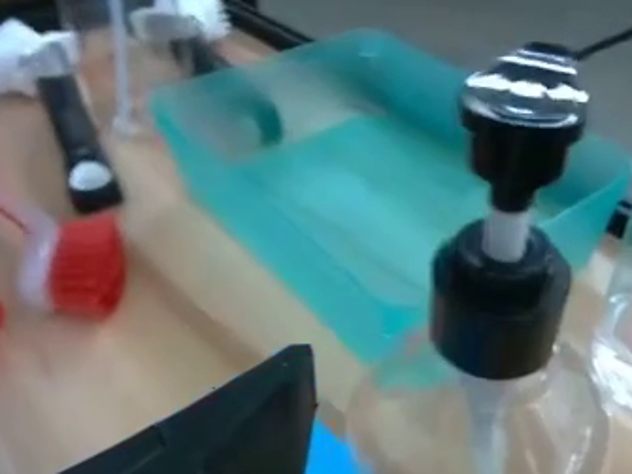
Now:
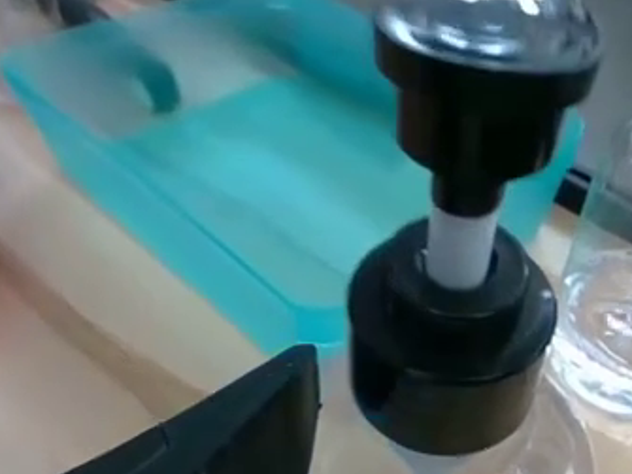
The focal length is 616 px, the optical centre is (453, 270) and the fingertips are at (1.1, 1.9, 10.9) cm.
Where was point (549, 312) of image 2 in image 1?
[564, 283]
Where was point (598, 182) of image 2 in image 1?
out of view
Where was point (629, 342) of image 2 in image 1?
out of view
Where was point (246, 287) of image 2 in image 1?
[341, 288]
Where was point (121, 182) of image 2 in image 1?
[236, 201]
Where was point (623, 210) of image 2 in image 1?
out of view
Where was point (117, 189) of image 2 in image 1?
[237, 206]
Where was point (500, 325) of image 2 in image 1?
[532, 288]
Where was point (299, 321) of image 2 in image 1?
[384, 316]
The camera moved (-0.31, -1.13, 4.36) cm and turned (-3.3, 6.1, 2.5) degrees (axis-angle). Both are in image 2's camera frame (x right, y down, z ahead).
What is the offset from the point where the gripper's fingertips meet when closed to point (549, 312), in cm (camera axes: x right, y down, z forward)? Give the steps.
In image 1: (564, 283)
Lens distortion: small
Without the rotation = (564, 283) rotated by (3.3, -6.1, -2.5) degrees = (497, 244)
Disparity in y = 244 - 312 = -68 px
Pixels from centre = 244 - 270 = -26 px
Depth = (focal length * move down - pixels from centre * move ahead) / disparity = (616 * (-1.13) - (-26) * 4.36) / (-68) = (-696.08 - (-113.36)) / (-68) = -582.72 / (-68) = 8.6 cm
Right of the camera = (x - centre x) * depth / focal length = (549 - 453) * 8.6 / 616 = 1.3 cm
Down from the camera = (y - centre y) * depth / focal length = (312 - 270) * 8.6 / 616 = 0.6 cm
Offset = (right, down, depth) - fingertips = (1.3, 0.6, 8.6) - (1.1, 1.9, 10.9) = (0.2, -1.3, -2.3) cm
Would the fingertips close on that exact spot? no
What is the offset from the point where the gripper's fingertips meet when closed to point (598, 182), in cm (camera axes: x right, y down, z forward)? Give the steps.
In image 1: out of view, so can't triangulate
Depth ≈ 22.3 cm
Right of the camera = (x - centre x) * depth / focal length = (598 - 453) * 22.3 / 616 = 5.2 cm
Down from the camera = (y - centre y) * depth / focal length = (182 - 270) * 22.3 / 616 = -3.2 cm
Offset = (right, down, depth) - fingertips = (5.2, -3.2, 22.3) - (1.1, 1.9, 10.9) = (4.1, -5.1, 11.4) cm
Would the fingertips close on that exact spot? no
